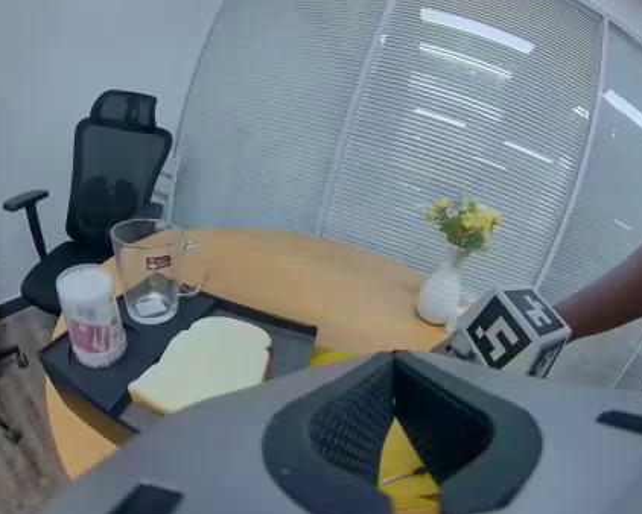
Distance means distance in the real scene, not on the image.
Euclidean distance point 514,268 to point 295,142 = 1.21m
point 514,268 camera depth = 0.81m
larger camera distance point 403,113 or point 187,180 = point 187,180
point 444,352 z-depth = 0.24m
depth reading for point 308,228 = 1.14m
estimated depth of point 295,142 = 1.05m
point 251,78 z distance from camera = 1.06m
